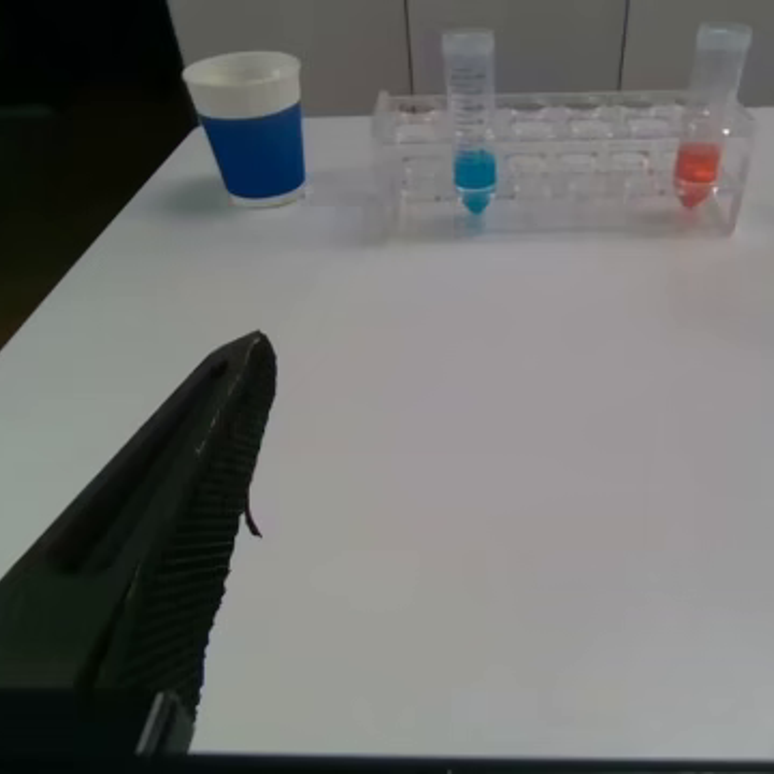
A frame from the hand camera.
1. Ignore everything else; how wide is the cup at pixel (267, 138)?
6.3 centimeters.
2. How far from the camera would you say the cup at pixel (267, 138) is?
47.4 centimeters.
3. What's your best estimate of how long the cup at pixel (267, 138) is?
10.7 centimeters.
